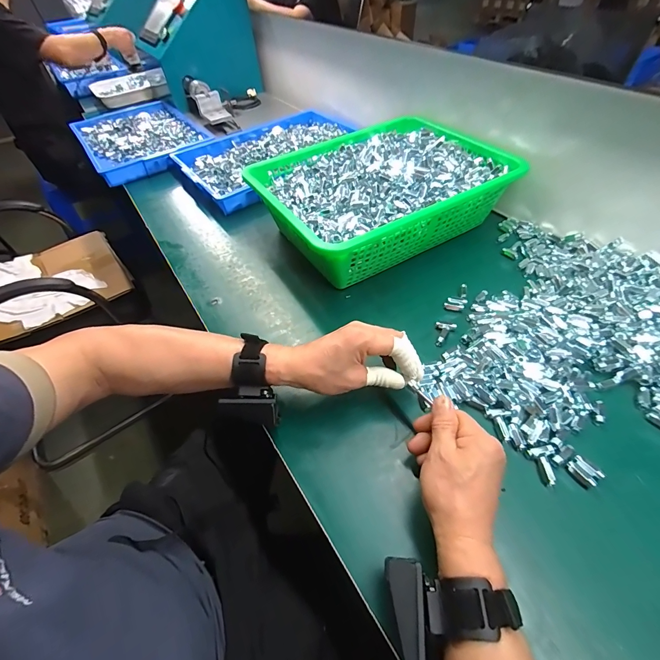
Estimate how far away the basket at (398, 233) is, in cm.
62.3
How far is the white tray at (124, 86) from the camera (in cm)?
131.5
